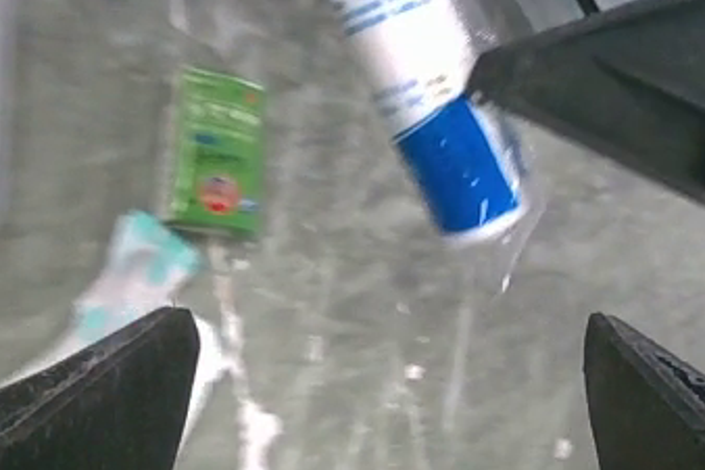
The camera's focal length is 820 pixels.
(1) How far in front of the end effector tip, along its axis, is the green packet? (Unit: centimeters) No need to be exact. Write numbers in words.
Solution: Thirteen centimetres.
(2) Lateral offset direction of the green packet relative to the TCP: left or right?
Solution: Left.
